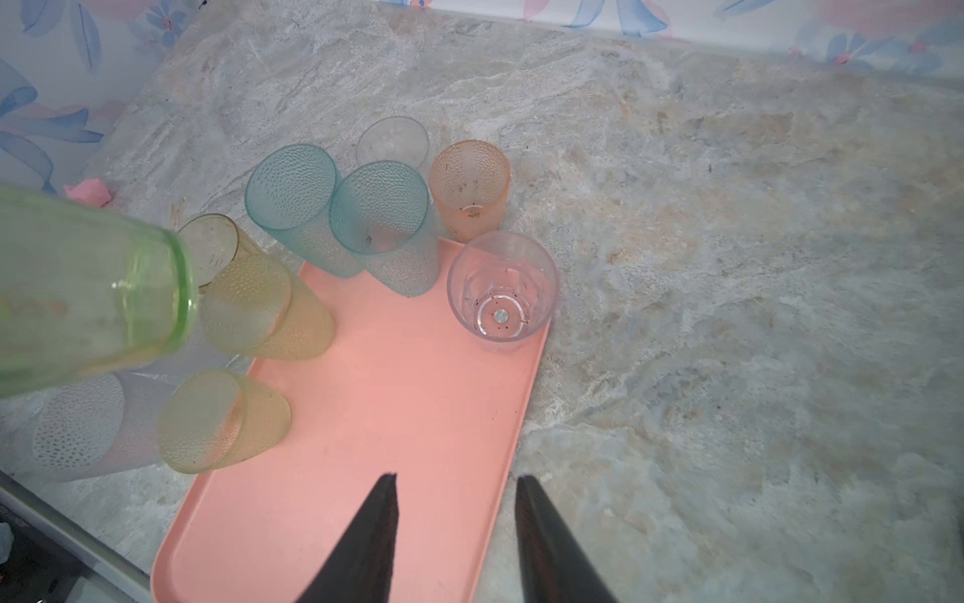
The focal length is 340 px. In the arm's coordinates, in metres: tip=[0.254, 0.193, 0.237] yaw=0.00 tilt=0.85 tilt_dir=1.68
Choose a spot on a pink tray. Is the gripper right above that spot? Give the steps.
Pink tray: at (409, 403)
Spot straight below the gripper: (484, 459)
Gap right in the image ≈ -0.070 m
Gap up in the image ≈ 0.047 m
Image right, in the arm's axes = (cos(yaw), sin(yaw)) = (cos(0.00), sin(0.00)) = (1.000, 0.000)
Image up, in the arm's axes = (-sin(yaw), cos(yaw)) = (0.000, 1.000)
Move = gap right * image right + gap up * image up = -0.070 * (1.000, 0.000) + 0.047 * (0.000, 1.000) = (-0.070, 0.047) m
Target = tip + move = (0.254, 0.193) + (-0.070, 0.047) = (0.184, 0.240) m
Distance to move = sqrt((-0.070)^2 + 0.047^2) = 0.084 m
Lined up (within 0.02 m)? 0.084 >= 0.02, so no
